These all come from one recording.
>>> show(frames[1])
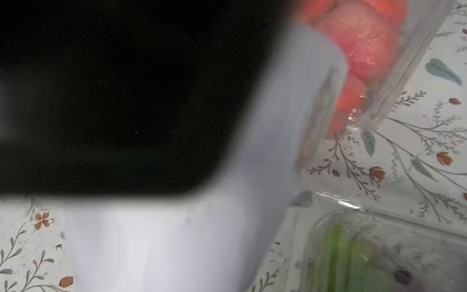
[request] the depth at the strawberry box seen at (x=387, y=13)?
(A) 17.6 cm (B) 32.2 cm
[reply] B
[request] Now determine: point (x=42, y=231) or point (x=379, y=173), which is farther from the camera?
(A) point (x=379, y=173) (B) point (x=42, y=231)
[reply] A
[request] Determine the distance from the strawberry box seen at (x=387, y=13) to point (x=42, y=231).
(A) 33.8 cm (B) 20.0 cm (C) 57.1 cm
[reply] A
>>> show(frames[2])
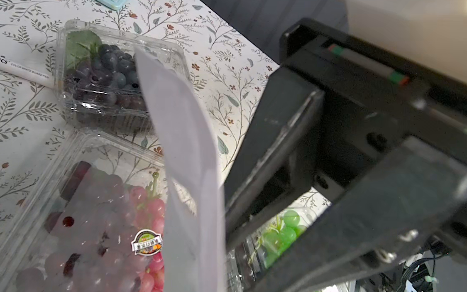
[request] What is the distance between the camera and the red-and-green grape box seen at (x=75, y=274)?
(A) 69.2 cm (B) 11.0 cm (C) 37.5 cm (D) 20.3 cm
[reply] D
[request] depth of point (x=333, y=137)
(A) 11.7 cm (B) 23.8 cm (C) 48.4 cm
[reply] A
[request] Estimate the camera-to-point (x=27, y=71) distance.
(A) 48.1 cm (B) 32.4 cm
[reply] B
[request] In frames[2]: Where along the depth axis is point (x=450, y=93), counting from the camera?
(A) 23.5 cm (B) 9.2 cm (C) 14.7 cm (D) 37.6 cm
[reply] B
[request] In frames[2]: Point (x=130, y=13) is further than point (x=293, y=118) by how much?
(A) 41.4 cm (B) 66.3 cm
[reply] A
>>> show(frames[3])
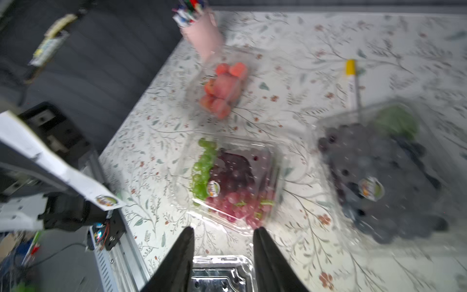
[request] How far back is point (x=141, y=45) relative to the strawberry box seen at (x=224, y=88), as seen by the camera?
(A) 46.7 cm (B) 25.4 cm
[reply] B
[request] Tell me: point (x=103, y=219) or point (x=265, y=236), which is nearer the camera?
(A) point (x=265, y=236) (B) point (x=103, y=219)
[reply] A
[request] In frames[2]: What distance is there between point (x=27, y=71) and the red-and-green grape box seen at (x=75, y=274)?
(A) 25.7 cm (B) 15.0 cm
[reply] A
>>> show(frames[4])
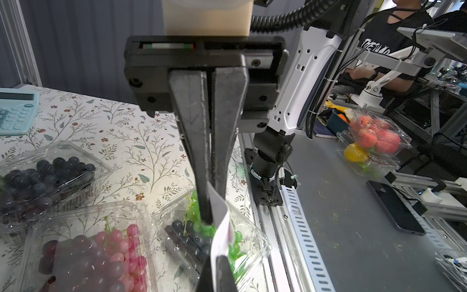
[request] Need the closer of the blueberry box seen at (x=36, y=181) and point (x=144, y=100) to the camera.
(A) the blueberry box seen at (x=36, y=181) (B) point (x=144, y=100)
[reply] B
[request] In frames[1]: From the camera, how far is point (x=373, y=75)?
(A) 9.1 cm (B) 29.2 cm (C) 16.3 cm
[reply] B
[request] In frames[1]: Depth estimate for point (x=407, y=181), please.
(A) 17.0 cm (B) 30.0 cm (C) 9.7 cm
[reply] B
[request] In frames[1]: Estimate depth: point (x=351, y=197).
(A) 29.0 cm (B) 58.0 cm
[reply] A
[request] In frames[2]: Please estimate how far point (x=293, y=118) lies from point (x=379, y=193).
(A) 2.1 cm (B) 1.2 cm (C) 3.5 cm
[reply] C
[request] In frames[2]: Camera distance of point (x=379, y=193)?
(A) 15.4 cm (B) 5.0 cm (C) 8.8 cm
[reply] C
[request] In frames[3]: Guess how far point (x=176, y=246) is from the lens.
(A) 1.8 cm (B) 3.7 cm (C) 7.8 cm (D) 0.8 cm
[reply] C
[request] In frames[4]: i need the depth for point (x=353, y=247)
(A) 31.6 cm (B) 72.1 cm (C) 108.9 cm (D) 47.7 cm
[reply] D
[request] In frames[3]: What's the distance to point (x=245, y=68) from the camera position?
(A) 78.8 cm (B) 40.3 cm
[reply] B
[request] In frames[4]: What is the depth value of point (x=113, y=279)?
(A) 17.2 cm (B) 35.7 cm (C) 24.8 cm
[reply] C
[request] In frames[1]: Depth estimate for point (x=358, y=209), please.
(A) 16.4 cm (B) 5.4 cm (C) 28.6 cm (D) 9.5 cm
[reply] C
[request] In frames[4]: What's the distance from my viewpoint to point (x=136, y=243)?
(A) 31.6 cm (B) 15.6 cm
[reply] A
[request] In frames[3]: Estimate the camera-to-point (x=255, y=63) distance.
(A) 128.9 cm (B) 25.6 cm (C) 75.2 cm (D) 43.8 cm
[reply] D
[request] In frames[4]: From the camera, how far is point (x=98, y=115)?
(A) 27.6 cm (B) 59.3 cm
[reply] B
